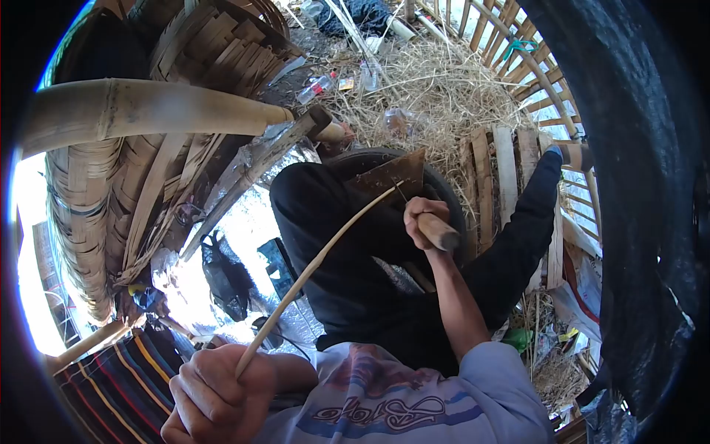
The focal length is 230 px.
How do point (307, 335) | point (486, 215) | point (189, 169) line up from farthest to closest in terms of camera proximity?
point (486, 215), point (307, 335), point (189, 169)

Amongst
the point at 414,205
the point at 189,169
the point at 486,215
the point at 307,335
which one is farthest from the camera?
the point at 486,215

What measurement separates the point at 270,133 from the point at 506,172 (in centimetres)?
71.0

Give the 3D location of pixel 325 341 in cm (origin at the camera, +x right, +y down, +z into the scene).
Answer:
(-7.7, 24.8, 40.2)

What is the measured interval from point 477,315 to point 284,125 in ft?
1.863

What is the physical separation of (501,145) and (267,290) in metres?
0.870

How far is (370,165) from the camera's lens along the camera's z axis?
2.253 ft

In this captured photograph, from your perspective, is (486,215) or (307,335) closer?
(307,335)

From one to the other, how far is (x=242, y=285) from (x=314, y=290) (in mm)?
366

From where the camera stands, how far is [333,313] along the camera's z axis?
41.5cm

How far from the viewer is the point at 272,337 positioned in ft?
1.895

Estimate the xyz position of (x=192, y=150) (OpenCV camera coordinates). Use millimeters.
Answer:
(-396, -157, 397)

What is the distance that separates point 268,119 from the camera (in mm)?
447

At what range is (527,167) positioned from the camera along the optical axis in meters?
0.627

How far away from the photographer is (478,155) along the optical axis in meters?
0.705

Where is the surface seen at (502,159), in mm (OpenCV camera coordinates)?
(463, -196, 635)

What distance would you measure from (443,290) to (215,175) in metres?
0.712

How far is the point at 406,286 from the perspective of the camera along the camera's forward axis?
53.2 cm

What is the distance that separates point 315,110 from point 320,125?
38 mm

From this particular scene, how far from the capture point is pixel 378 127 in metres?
0.909

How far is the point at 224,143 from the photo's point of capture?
0.588 metres
